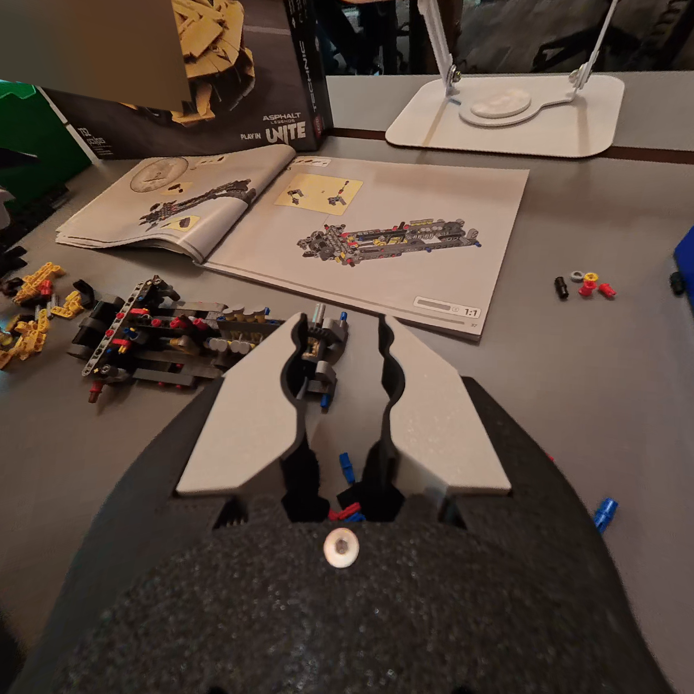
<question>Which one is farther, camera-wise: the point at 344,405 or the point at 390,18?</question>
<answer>the point at 390,18</answer>
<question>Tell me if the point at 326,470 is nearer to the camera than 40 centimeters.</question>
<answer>yes</answer>
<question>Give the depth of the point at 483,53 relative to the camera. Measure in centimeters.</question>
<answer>around 204.2 centimeters</answer>
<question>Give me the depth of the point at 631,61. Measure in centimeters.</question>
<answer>around 140.8 centimeters</answer>
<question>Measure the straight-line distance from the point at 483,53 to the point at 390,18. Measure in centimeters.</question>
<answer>around 100.6 centimeters</answer>
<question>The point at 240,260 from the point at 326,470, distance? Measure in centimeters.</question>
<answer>around 20.9 centimeters</answer>
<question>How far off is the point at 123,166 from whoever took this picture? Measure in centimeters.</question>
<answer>around 44.5 centimeters</answer>
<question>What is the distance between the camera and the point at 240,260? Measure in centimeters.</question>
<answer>around 27.8 centimeters</answer>
